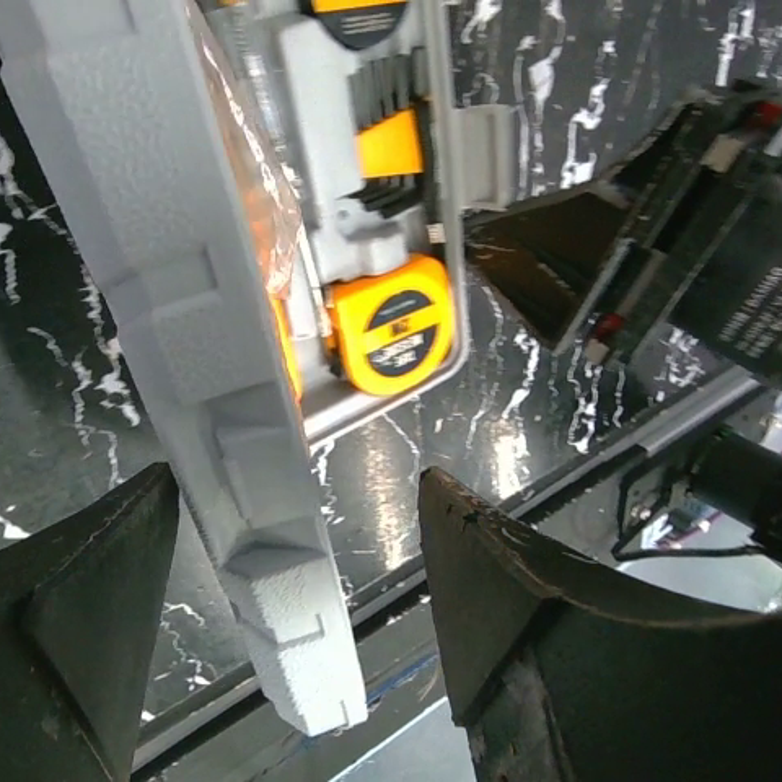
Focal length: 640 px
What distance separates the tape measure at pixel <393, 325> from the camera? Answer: 272 millimeters
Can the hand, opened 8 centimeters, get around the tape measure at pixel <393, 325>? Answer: yes
